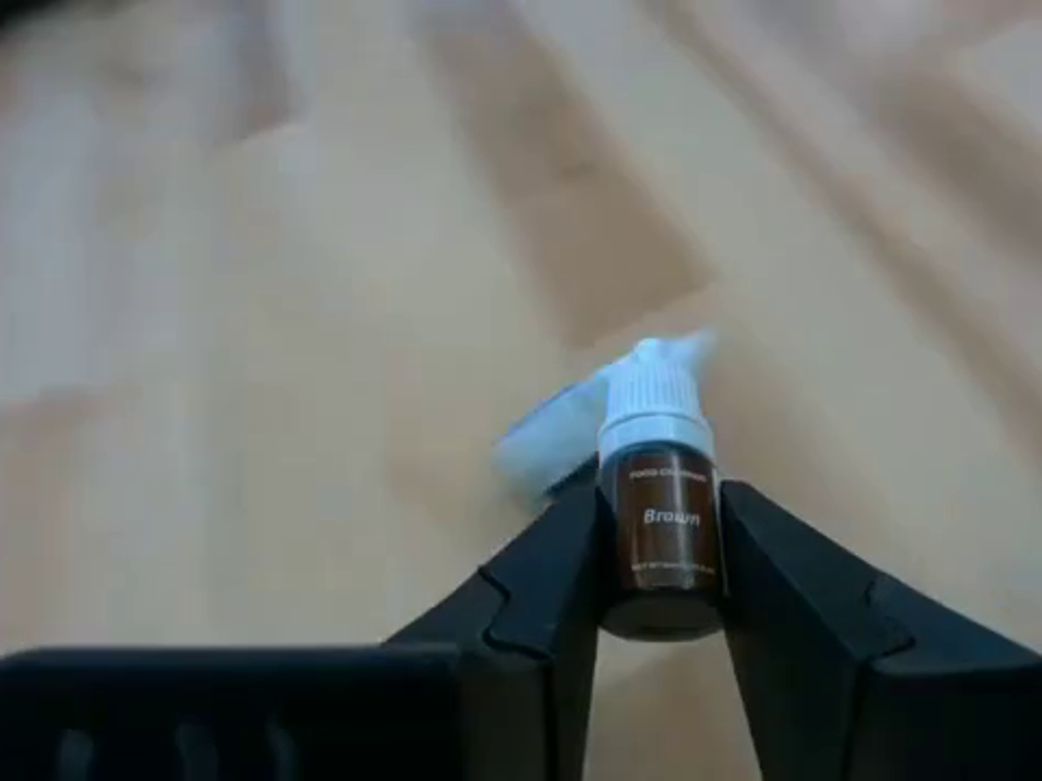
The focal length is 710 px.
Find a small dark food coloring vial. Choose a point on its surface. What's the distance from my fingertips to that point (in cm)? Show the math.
Where the fingertips would meet: at (664, 521), depth ≈ 11.0 cm
Small dark food coloring vial: at (654, 432), depth ≈ 10.1 cm
Ahead = object depth - fingertip depth = 10.1 - 11.0 = -0.9 cm
Right of the fingertips ≈ -0.2 cm
Down from the fingertips ≈ -1.4 cm
Straight-line distance = sqrt(ahead^2 + right^2 + down^2) = sqrt((-0.9)^2 + (-0.2)^2 + (-1.4)^2) = 1.7 cm
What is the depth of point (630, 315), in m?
0.172
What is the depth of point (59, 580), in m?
0.168
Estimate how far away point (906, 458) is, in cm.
13.8
